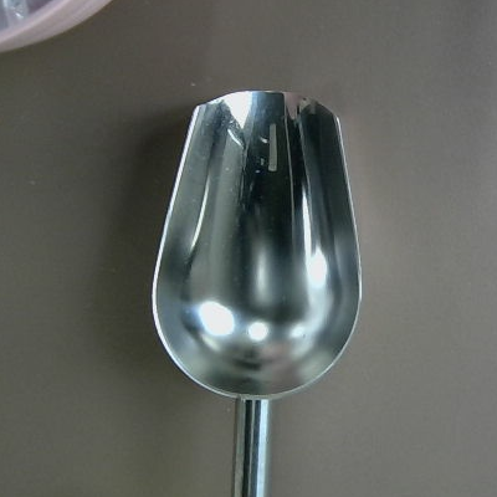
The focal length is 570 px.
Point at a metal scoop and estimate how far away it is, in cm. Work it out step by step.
Location: (255, 291)
Edge pixels: (154, 311), (357, 311)
Size in pixels = 357 - 154 = 203 px
Real size: about 9.5 cm
Distance from the camera = focal length * real size / size in pixels = 570 * 9.5 / 203 = 26.7 cm
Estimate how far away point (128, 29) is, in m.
0.291
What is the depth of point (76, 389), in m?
0.320
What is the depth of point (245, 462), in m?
0.272
